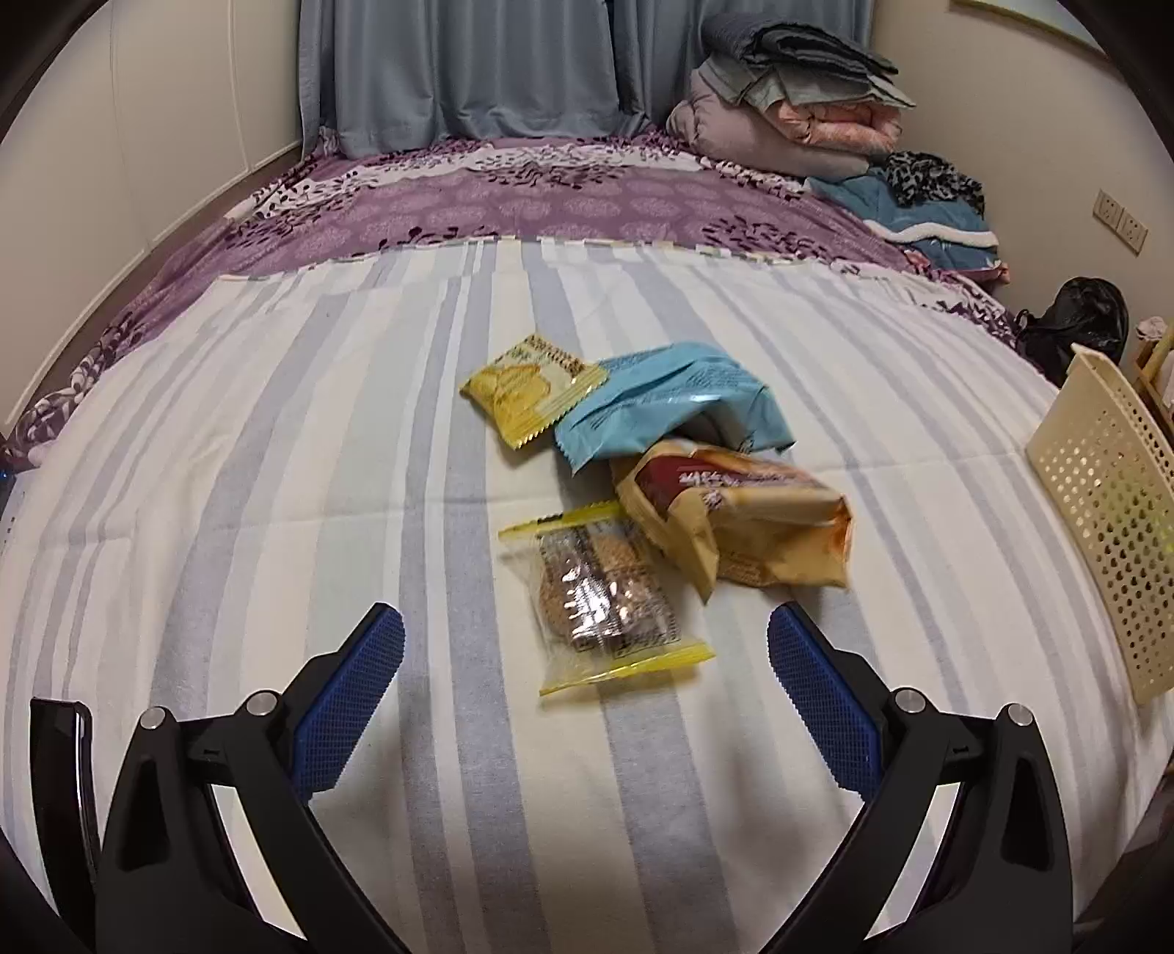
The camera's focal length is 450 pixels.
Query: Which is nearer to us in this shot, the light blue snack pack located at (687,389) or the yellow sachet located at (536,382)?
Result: the light blue snack pack
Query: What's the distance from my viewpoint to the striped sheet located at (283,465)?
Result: 19.9 centimeters
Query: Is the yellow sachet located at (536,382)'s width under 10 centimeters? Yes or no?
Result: yes
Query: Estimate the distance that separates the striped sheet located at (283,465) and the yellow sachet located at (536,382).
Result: 14.0 centimeters
